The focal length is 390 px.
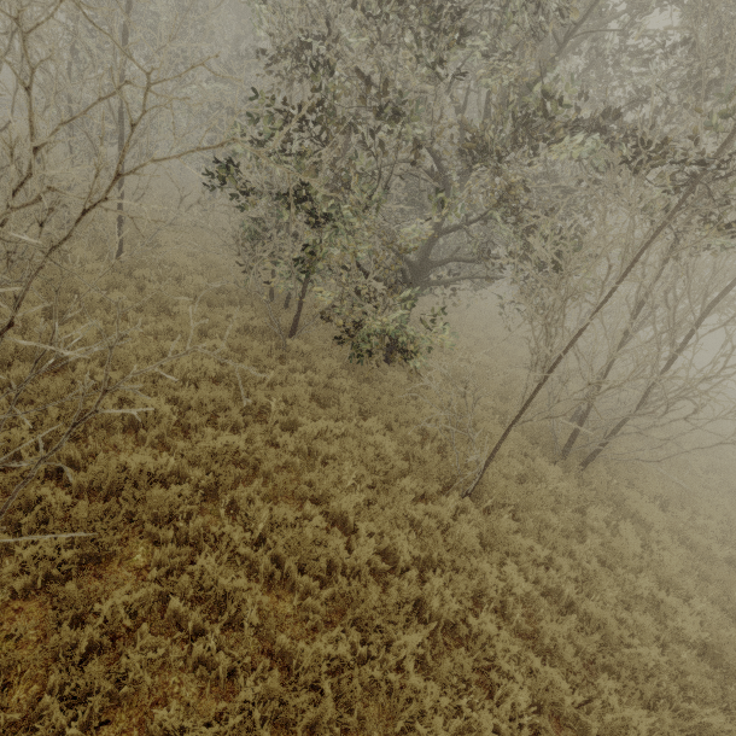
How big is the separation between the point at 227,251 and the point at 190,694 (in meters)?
14.3

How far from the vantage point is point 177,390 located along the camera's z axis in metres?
7.03

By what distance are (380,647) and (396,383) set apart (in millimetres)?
6580

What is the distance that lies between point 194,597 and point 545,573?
522 cm

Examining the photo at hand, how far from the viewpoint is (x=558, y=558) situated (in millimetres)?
6560

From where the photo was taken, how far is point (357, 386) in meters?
9.07

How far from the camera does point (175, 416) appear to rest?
6.20 meters

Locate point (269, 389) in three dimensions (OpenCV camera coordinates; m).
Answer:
(-2.06, 0.44, 8.03)

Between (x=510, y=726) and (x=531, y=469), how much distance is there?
5224mm

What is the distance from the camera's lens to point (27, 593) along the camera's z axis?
3.87m

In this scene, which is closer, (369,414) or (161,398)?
(161,398)

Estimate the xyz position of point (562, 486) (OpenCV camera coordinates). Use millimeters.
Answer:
(4174, 2553, 8389)

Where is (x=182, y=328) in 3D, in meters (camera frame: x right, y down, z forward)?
(-4.13, -0.87, 8.52)

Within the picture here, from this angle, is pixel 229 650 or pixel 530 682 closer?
pixel 229 650

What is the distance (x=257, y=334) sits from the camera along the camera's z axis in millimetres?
10406

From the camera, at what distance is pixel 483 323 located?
745 inches

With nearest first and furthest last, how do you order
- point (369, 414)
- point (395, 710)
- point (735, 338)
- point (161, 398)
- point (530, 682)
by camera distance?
point (395, 710) → point (530, 682) → point (161, 398) → point (369, 414) → point (735, 338)

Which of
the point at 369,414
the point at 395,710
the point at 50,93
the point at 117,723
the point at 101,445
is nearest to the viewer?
the point at 117,723

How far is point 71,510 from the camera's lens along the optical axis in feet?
13.3

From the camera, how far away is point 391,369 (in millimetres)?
11274

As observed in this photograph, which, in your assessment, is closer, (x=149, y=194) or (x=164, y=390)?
(x=164, y=390)

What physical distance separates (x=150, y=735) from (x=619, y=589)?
22.9ft

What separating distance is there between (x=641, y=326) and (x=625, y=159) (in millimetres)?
6943
